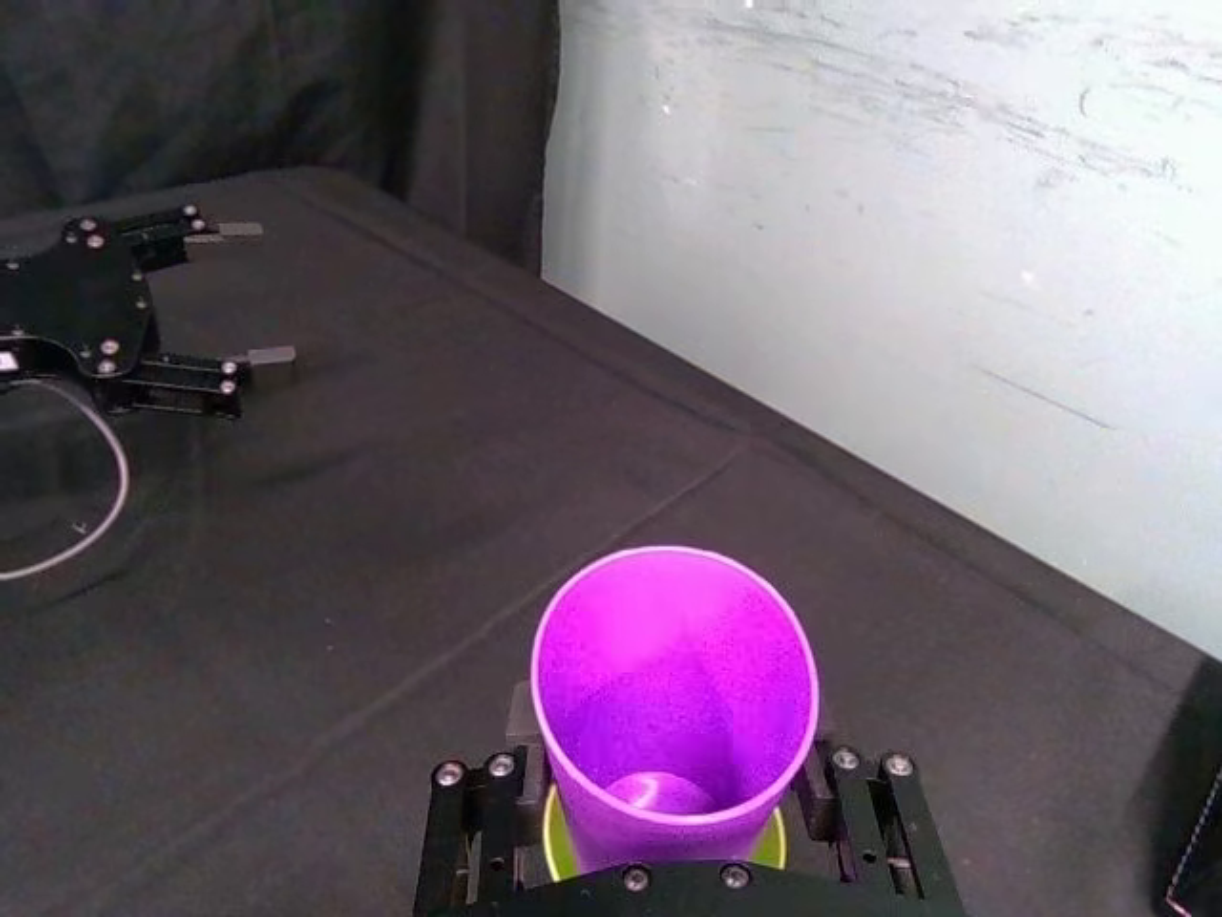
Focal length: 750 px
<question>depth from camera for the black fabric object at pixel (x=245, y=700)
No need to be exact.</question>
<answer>31 cm</answer>
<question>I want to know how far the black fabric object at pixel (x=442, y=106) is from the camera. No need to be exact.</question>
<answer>80 cm</answer>
